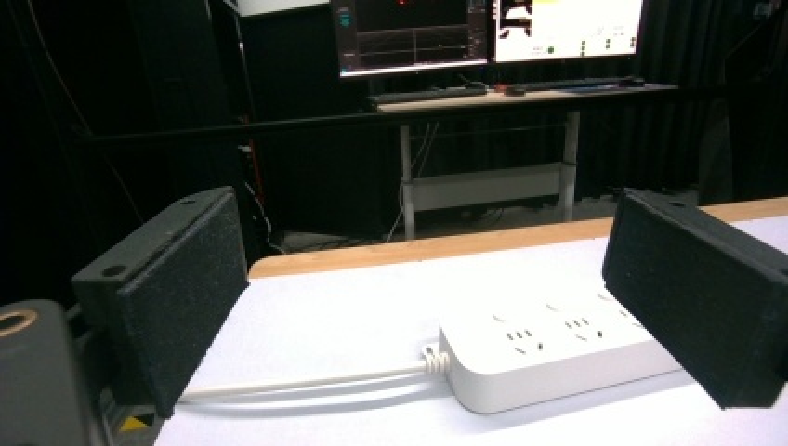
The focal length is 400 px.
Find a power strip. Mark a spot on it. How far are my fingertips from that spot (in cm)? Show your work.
Where the fingertips would meet: at (430, 246), depth ~ 11.2 cm
Power strip: at (562, 348), depth ~ 24.3 cm
Forward = object depth - fingertip depth = 24.3 - 11.2 = 13.1 cm
Right of the fingertips ~ 9.2 cm
Down from the fingertips ~ 7.0 cm
Total distance = sqrt(forward**2 + right**2 + down**2) = sqrt(13.1**2 + 9.2**2 + 7.0**2) = 17.5 cm
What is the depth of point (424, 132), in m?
2.153
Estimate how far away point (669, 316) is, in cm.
7.9
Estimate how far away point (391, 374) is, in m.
0.258
